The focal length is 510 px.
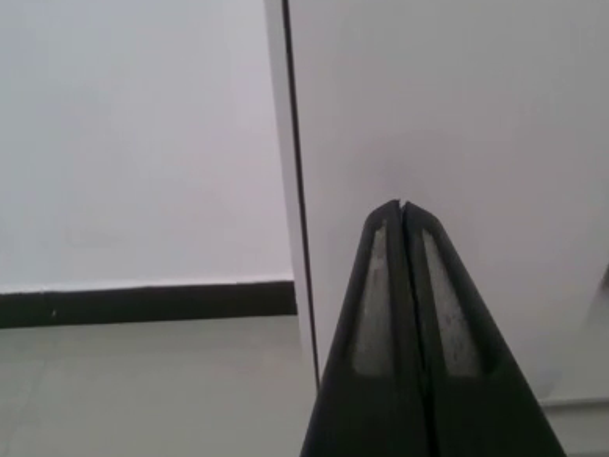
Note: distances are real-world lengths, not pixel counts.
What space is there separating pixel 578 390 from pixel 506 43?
15.79 inches

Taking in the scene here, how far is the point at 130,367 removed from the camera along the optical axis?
722 millimetres

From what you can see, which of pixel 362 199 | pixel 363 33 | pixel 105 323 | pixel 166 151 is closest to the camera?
pixel 363 33

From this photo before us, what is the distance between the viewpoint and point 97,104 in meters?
0.574

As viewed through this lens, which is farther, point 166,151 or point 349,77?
point 166,151

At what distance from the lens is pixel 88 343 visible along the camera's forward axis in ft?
2.482

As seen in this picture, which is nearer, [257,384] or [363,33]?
[363,33]

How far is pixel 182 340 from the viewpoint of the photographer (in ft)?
2.445

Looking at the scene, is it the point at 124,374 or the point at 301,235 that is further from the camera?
the point at 124,374

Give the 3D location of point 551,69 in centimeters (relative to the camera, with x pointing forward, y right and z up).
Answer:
(26.0, 13.1, 8.4)

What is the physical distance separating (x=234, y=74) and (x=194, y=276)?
0.301 m

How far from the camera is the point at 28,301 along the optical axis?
752 mm

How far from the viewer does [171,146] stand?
60.3 centimetres

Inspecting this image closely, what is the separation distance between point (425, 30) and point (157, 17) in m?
0.350

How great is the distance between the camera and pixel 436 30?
0.246 meters

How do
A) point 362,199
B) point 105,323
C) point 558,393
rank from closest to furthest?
point 362,199 → point 558,393 → point 105,323

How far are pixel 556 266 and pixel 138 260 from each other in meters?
0.540

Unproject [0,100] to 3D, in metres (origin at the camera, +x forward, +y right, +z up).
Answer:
(0.577, -0.315, 0.133)

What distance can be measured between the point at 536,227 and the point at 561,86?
101mm

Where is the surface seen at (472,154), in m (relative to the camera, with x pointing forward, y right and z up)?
(0.292, 0.098, 0.044)

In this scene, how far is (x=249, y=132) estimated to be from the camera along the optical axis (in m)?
0.588

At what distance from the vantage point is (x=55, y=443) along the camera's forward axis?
2.142 feet

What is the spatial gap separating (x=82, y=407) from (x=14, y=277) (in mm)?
201
